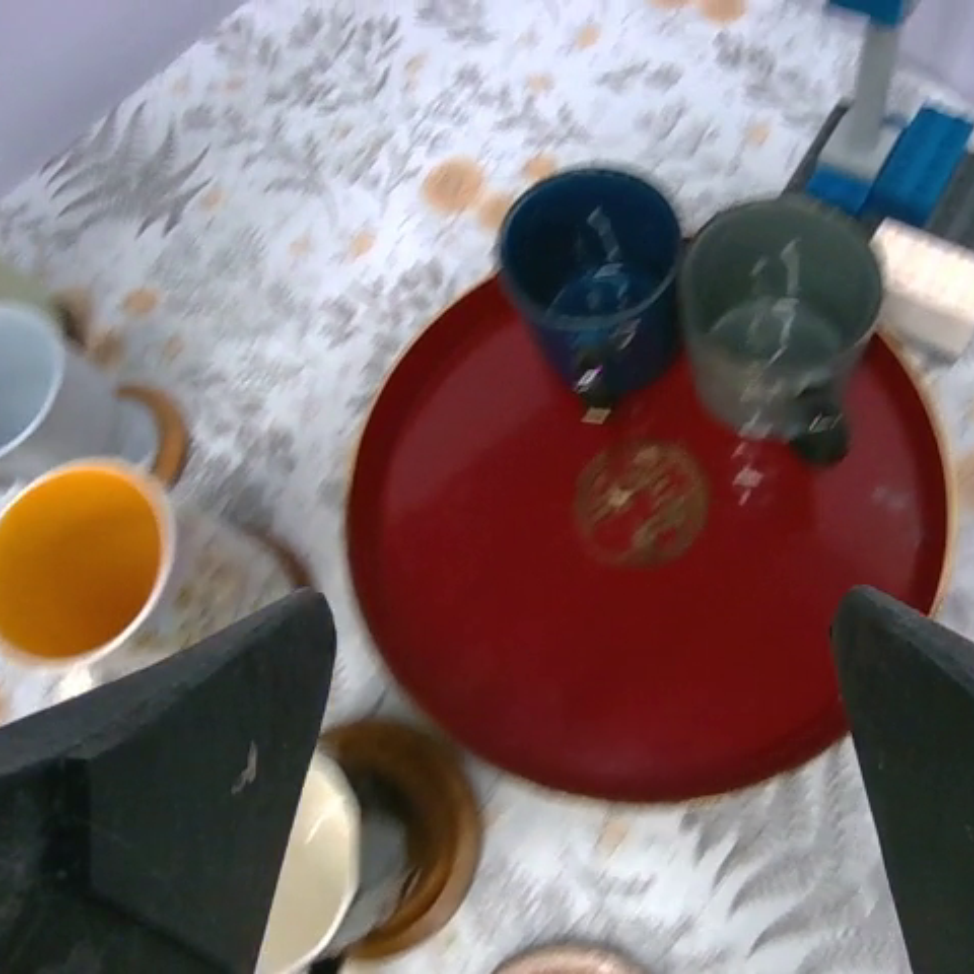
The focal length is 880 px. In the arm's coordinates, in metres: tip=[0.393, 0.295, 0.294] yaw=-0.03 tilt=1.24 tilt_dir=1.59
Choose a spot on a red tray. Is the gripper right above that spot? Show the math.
Red tray: at (605, 569)
Where the gripper would land: (677, 744)
Gap right in the image ≈ -0.034 m
Gap up in the image ≈ 0.086 m
Image right, in the arm's axes = (cos(yaw), sin(yaw)) = (cos(-0.03), sin(-0.03)) = (1.000, -0.030)
Image up, in the arm's axes = (-sin(yaw), cos(yaw)) = (0.030, 1.000)
Move = gap right · image right + gap up · image up = -0.034 · (1.000, -0.030) + 0.086 · (0.030, 1.000) = (-0.031, 0.087) m
Target = tip + move = (0.393, 0.295) + (-0.031, 0.087) = (0.362, 0.382) m
Distance to move = √((-0.031)² + 0.087²) = 0.092 m
Lined up (within 0.02 m)? 0.092 ≥ 0.02, so no
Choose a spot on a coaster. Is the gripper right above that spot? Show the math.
Coaster: at (390, 751)
Where the gripper would land: (677, 744)
Gap right in the image ≈ -0.139 m
Gap up in the image ≈ -0.002 m
Image right, in the arm's axes = (cos(yaw), sin(yaw)) = (cos(-0.03), sin(-0.03)) = (1.000, -0.030)
Image up, in the arm's axes = (-sin(yaw), cos(yaw)) = (0.030, 1.000)
Move = gap right · image right + gap up · image up = -0.139 · (1.000, -0.030) + (-0.002) · (0.030, 1.000) = (-0.139, 0.002) m
Target = tip + move = (0.393, 0.295) + (-0.139, 0.002) = (0.254, 0.297) m
Distance to move = √((-0.139)² + 0.002²) = 0.139 m
Lined up (within 0.02 m)? 0.139 ≥ 0.02, so no
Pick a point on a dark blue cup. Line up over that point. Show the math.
Dark blue cup: at (593, 224)
Where the gripper would land: (677, 744)
Gap right in the image ≈ -0.031 m
Gap up in the image ≈ 0.252 m
Image right, in the arm's axes = (cos(yaw), sin(yaw)) = (cos(-0.03), sin(-0.03)) = (1.000, -0.030)
Image up, in the arm's axes = (-sin(yaw), cos(yaw)) = (0.030, 1.000)
Move = gap right · image right + gap up · image up = -0.031 · (1.000, -0.030) + 0.252 · (0.030, 1.000) = (-0.023, 0.253) m
Target = tip + move = (0.393, 0.295) + (-0.023, 0.253) = (0.370, 0.548) m
Distance to move = √((-0.023)² + 0.253²) = 0.254 m
Lined up to begin with (within 0.02 m)? 0.254 ≥ 0.02, so no
